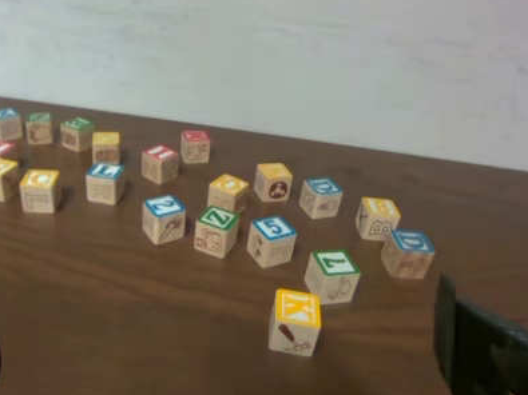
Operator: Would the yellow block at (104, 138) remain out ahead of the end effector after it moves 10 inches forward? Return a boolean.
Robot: true
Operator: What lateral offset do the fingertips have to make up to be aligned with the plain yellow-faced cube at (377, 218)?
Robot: right: 6.3 inches
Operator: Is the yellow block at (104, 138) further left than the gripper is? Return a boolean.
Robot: true
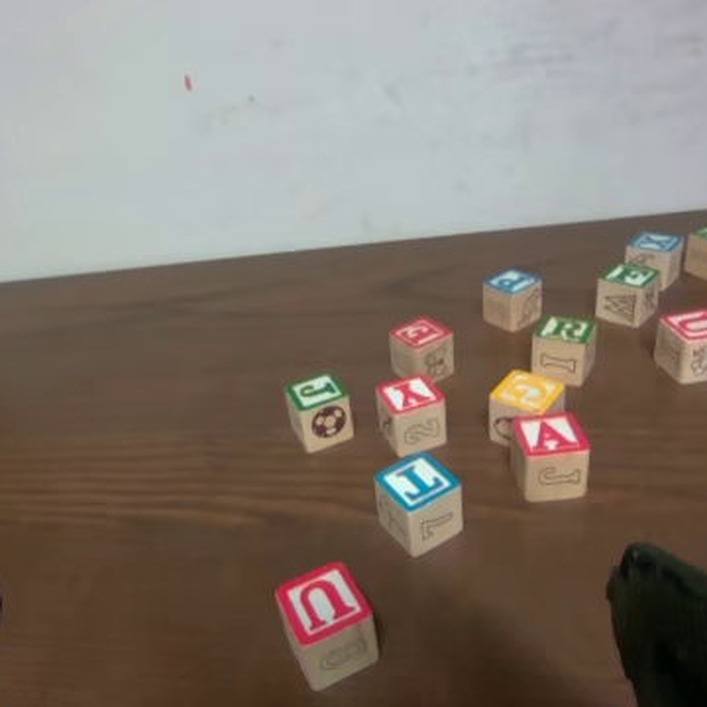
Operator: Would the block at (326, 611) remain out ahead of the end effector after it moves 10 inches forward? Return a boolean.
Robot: false
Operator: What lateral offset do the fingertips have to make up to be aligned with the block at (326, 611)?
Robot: right: 0.4 inches
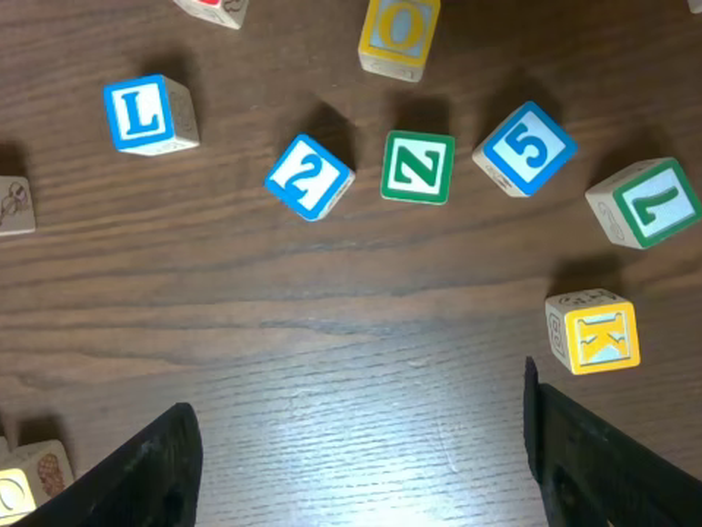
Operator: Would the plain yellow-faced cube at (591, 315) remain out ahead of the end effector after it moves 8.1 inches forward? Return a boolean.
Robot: false
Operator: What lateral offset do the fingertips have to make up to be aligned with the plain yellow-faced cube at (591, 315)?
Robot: right: 4.2 inches
